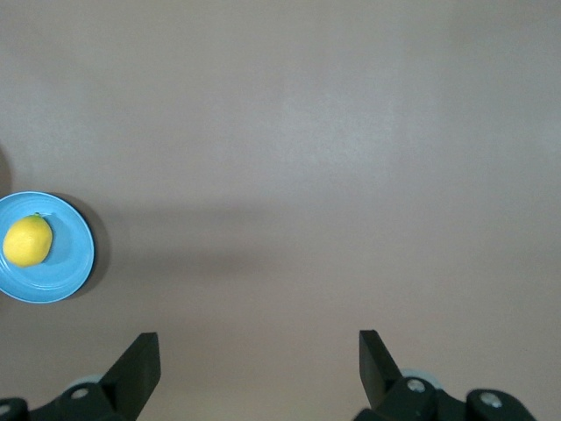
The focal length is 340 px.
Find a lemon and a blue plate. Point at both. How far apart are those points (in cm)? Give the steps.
Lemon: pixel (28, 240), depth ≈ 54.1 cm
Blue plate: pixel (46, 282), depth ≈ 60.3 cm
Difference in the image plane ≈ 8.2 cm
Depth difference = 60.3 - 54.1 = 6.2 cm
Total distance = √(difference in the image plane² + depth difference²) = √(8.2² + 6.2²) = 10.3 cm
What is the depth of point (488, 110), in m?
0.587
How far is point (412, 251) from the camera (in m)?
0.616
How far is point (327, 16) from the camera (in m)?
0.564
